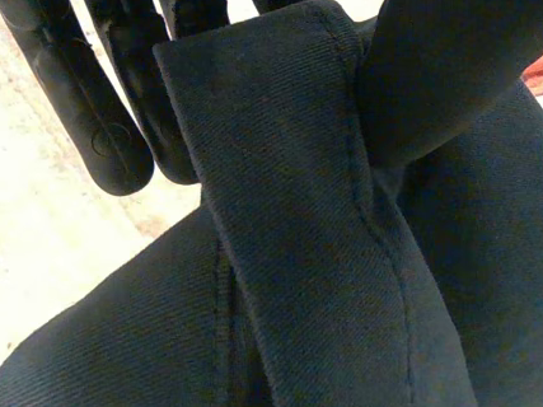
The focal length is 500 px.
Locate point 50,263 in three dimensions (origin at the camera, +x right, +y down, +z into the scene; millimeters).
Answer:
(-294, 80, 654)

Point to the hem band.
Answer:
[316, 256]

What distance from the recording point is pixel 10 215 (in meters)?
0.627

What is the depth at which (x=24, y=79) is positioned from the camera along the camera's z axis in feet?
2.069

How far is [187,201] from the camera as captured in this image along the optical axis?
0.758 meters

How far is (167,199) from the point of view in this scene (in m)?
0.740

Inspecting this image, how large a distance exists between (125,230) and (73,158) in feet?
0.409

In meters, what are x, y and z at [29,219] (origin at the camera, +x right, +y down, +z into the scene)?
(-0.316, 0.021, 0.639)

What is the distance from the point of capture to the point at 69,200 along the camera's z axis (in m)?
0.665

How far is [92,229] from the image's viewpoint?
0.683m

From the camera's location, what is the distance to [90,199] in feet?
2.234

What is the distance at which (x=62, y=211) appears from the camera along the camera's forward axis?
0.662m
